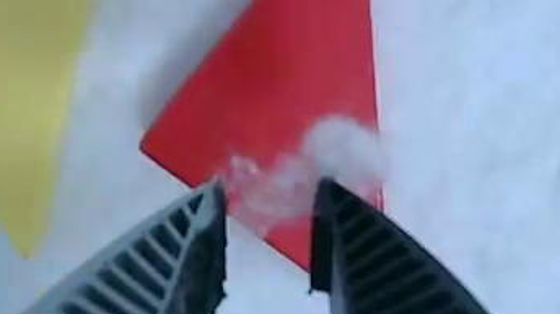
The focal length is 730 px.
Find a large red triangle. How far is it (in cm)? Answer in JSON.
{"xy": [292, 65], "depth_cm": 14.5}
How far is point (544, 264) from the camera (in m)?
0.160
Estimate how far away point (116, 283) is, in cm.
9.9
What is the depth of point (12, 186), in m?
0.158
